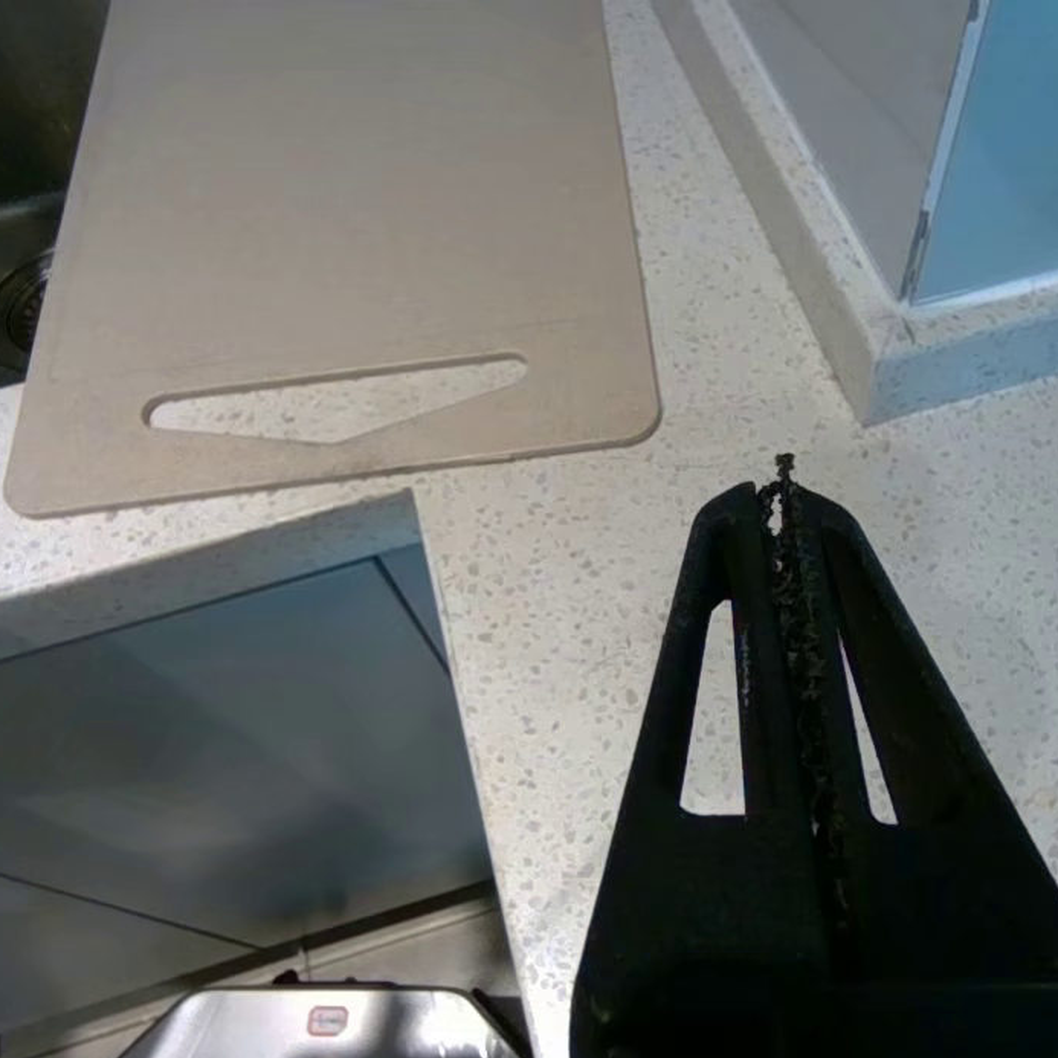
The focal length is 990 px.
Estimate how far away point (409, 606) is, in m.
0.425
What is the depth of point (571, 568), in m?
0.327
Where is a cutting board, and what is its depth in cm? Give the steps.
Pixel: (351, 216)
Endpoints: (54, 261), (626, 191)
Size in the image = sqrt((626 - 54)^2 + (261 - 191)^2) = 576 px
Actual size: about 23.7 cm
Distance = focal length * actual size / size in the image = 990 * 23.7 / 576 = 40.7 cm
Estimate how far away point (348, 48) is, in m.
0.451
